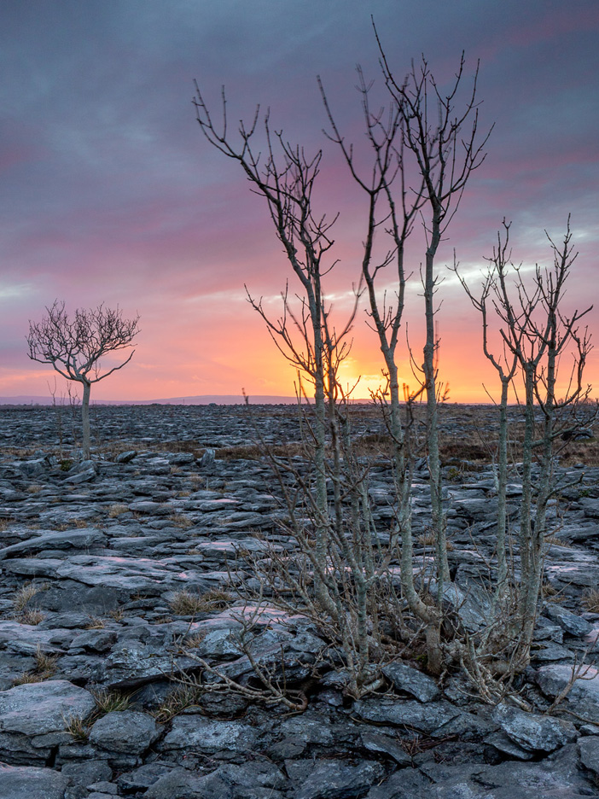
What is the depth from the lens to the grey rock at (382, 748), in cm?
399.3
